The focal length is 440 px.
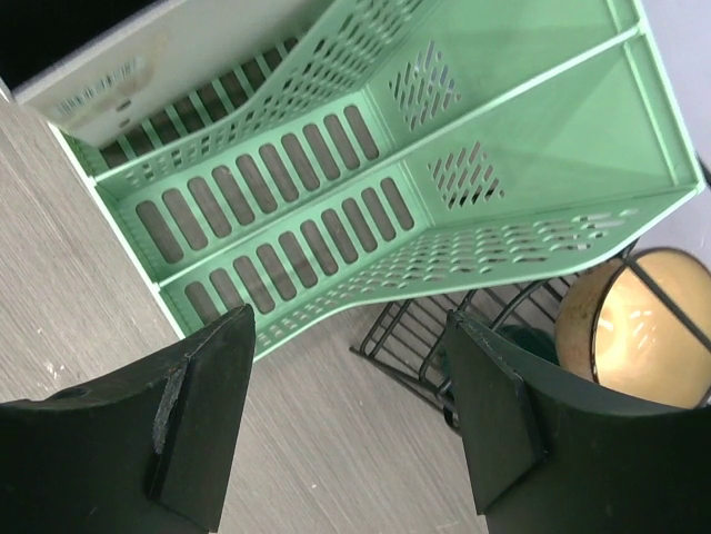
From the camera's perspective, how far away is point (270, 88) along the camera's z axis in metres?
0.286

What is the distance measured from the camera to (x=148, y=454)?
7.4cm

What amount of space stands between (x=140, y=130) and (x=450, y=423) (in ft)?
1.242

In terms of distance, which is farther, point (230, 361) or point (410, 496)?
point (410, 496)

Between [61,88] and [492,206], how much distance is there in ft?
1.002

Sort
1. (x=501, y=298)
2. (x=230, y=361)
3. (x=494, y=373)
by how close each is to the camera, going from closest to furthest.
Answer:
(x=494, y=373) → (x=230, y=361) → (x=501, y=298)

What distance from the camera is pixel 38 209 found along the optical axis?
1.134 feet

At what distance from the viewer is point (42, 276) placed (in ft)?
1.139

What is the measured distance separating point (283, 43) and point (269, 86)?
15.6 cm

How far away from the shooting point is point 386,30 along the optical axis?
0.298 meters

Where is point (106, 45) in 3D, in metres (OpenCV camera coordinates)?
(-0.057, -0.050, 0.098)

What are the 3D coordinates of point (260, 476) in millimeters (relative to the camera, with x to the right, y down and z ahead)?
(-91, 197, 407)

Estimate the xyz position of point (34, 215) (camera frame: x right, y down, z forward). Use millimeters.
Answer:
(-258, -41, 345)

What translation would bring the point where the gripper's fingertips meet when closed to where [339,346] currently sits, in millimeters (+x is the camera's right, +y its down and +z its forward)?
(-15, 61, 283)

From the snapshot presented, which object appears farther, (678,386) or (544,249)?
(678,386)

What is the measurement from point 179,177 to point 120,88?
0.233 meters

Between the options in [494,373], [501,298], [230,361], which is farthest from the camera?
[501,298]

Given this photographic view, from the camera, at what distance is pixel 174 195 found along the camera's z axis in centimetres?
37.8

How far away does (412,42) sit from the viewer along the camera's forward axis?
33.5cm

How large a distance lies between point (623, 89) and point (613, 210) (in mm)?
61

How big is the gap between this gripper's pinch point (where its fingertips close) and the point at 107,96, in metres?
0.114

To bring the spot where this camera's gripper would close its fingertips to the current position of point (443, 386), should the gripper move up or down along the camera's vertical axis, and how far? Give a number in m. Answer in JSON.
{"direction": "down", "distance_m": 0.059}

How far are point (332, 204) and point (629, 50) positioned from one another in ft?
0.891

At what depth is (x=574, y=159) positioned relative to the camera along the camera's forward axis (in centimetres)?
26.0

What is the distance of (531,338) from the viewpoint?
1.304 ft

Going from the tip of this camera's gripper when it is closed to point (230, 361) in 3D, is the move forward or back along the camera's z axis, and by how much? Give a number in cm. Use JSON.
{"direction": "back", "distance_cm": 3.0}

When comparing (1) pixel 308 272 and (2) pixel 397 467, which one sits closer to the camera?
(1) pixel 308 272
